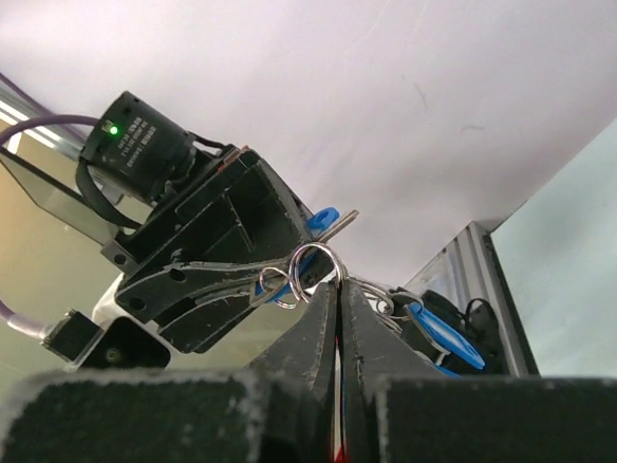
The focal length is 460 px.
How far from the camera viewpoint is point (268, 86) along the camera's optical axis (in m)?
0.707

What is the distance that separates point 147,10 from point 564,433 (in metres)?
0.777

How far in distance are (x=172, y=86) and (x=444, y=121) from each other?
16.90 inches

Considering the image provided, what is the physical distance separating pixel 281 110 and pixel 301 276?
1.956 feet

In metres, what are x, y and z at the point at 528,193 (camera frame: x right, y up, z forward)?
(0.362, 0.062, 0.719)

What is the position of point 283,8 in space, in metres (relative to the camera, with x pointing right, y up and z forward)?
(-0.034, 0.313, 0.646)

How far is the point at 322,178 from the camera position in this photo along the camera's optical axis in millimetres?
772

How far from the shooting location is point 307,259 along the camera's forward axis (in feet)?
0.540

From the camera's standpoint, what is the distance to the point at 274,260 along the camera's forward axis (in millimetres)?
171

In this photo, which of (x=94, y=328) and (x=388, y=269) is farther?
(x=388, y=269)

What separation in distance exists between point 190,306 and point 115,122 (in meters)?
0.130

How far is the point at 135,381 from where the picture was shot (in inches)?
1.39

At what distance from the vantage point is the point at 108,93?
0.770m

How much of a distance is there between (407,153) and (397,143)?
0.023 meters

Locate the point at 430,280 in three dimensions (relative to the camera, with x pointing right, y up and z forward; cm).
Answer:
(21.3, -8.5, 77.6)

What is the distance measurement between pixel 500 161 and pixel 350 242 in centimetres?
29.3

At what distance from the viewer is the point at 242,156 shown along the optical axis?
0.225 meters

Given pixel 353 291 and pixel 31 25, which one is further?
pixel 31 25

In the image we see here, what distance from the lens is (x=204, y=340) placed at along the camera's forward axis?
243 mm

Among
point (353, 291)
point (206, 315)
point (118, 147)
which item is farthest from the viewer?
point (118, 147)

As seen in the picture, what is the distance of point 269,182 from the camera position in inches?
8.33

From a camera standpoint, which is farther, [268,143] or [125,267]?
[268,143]

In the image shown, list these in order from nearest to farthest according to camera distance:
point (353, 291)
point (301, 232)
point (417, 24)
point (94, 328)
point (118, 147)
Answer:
point (353, 291), point (301, 232), point (94, 328), point (118, 147), point (417, 24)
